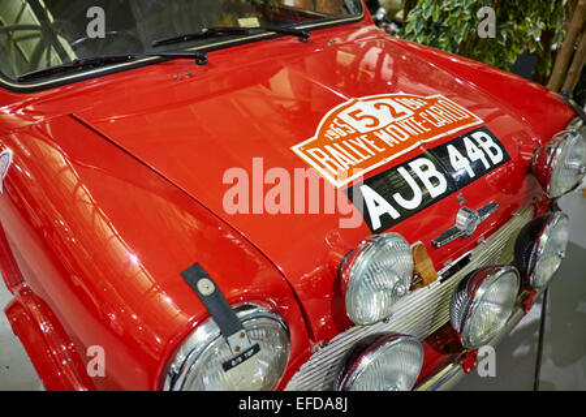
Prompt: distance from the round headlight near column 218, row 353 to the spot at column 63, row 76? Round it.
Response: 0.7 m

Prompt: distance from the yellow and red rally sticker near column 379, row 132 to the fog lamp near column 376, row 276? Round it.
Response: 0.4 m

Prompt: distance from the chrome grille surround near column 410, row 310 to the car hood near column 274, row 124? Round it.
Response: 0.5 m

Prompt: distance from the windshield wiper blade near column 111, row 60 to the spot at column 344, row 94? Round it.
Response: 0.5 m

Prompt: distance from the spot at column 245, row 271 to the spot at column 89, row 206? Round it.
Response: 0.3 m

